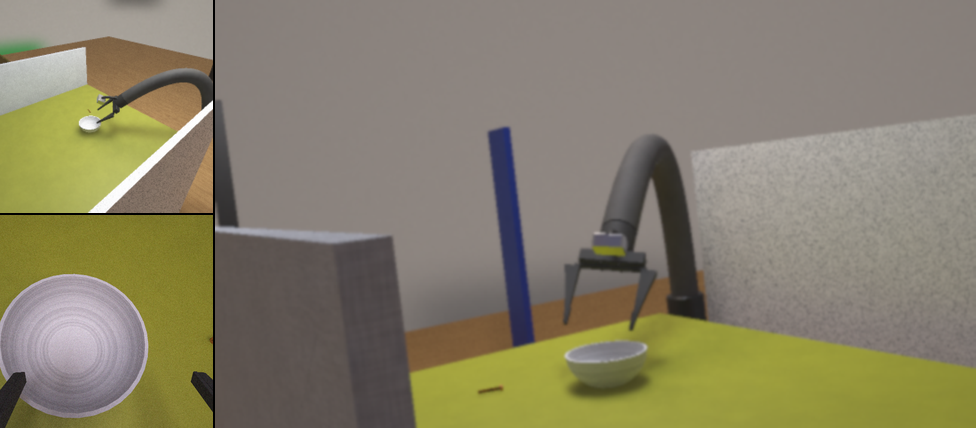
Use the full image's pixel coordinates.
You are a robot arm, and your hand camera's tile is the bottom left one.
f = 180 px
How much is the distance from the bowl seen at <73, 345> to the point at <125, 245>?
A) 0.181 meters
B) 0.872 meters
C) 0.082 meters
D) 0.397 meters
A)
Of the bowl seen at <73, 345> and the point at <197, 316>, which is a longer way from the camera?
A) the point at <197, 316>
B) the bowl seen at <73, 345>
A)
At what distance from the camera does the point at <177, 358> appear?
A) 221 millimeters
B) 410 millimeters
A)
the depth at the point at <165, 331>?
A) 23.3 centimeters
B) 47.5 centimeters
A)
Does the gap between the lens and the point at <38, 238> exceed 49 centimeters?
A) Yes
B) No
B)
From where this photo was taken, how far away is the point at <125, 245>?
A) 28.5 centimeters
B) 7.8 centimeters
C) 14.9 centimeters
A)
